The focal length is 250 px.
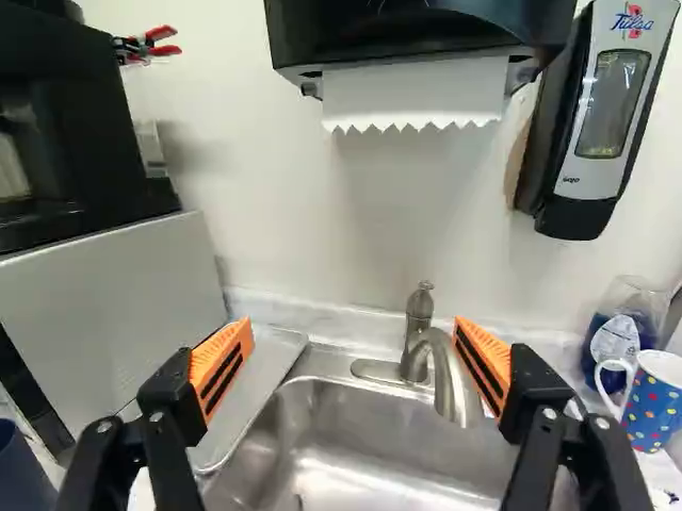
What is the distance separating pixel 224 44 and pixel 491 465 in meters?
0.93

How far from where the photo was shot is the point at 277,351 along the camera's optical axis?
597 millimetres

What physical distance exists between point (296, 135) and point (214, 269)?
358 mm

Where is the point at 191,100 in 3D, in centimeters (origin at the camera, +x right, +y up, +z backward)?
(-33.8, 35.4, -53.5)

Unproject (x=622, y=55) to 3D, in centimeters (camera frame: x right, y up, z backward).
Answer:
(32.0, 24.8, -27.8)

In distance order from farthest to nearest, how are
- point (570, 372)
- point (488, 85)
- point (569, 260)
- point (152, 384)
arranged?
point (570, 372) → point (569, 260) → point (488, 85) → point (152, 384)

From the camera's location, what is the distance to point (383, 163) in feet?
1.59

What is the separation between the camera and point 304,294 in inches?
25.52

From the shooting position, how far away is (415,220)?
1.673 ft

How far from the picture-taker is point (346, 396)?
0.52 metres

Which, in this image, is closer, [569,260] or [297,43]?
[297,43]

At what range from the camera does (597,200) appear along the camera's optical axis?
1.112 ft

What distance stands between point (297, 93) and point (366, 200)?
236mm

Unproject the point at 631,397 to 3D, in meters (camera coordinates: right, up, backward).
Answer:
(0.432, -0.201, -0.374)

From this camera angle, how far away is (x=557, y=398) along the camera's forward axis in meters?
0.11

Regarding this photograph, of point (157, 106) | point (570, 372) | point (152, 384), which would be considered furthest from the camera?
point (157, 106)

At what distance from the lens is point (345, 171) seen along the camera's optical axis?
50.9cm

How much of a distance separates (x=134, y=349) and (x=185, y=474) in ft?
1.60

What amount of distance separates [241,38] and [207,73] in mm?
101

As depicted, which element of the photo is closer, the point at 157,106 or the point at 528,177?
the point at 528,177

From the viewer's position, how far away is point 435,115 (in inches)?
10.83

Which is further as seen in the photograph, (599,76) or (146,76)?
(146,76)

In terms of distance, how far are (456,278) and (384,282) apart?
15.3 cm
